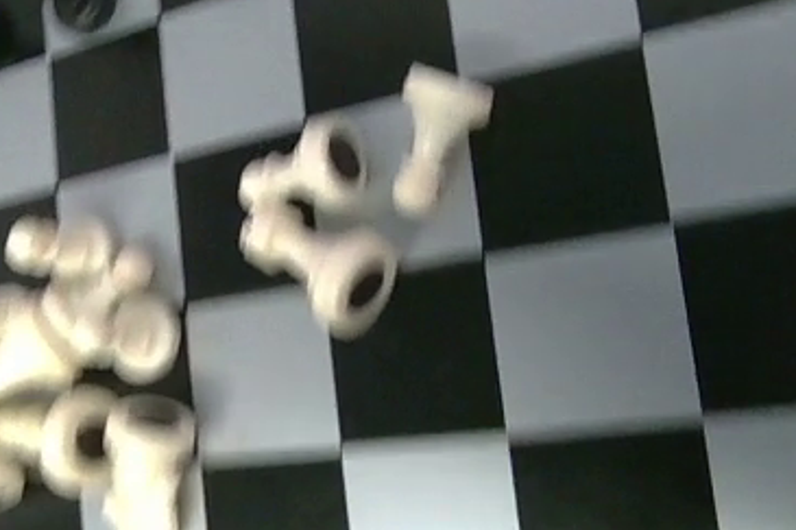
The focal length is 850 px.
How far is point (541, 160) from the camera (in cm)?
15.0
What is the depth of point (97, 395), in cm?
17.5
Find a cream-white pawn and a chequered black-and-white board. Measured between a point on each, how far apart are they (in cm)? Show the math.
Cream-white pawn: pixel (452, 105), depth ≈ 14.5 cm
Chequered black-and-white board: pixel (646, 387), depth ≈ 14.1 cm
Difference in the image plane ≈ 5.7 cm
Depth difference = 14.5 - 14.1 = 0.4 cm
Distance = √(difference in the image plane² + depth difference²) = √(5.7² + 0.4²) = 5.7 cm
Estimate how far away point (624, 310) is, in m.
0.143
